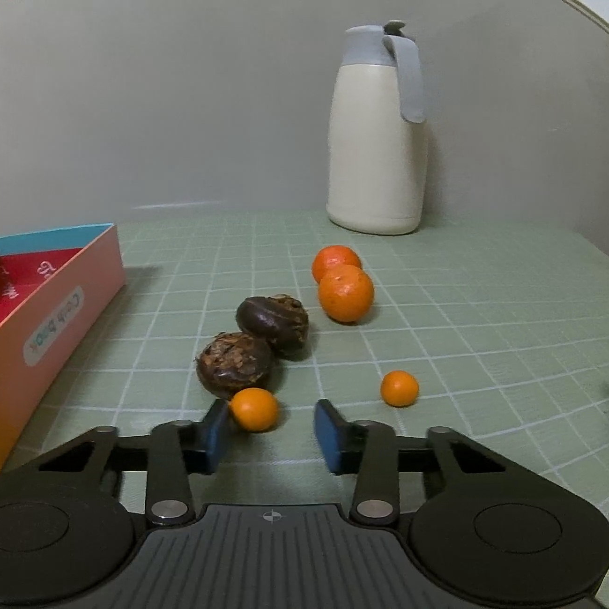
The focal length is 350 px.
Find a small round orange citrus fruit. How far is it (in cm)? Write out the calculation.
Position in the image: (253, 406)
Opposite edges: (245, 389), (265, 429)
Size in the image = sqrt((265 - 245)^2 + (429 - 389)^2) = 45 px
Actual size ≈ 2.2 cm
Distance from the camera = focal length * actual size / size in the image = 350 * 2.2 / 45 = 17.1 cm
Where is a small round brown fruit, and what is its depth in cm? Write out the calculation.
Position in the image: (278, 320)
Opposite edges: (245, 298), (306, 339)
Size in the image = sqrt((306 - 245)^2 + (339 - 298)^2) = 73 px
Actual size ≈ 4.4 cm
Distance from the camera = focal length * actual size / size in the image = 350 * 4.4 / 73 = 21.1 cm
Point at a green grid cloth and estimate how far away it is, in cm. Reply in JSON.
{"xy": [521, 332], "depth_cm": 23.6}
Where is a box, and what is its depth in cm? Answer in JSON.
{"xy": [50, 297], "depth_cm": 19.0}
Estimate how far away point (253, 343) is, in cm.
19.2
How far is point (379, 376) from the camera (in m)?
0.204
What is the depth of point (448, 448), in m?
0.082
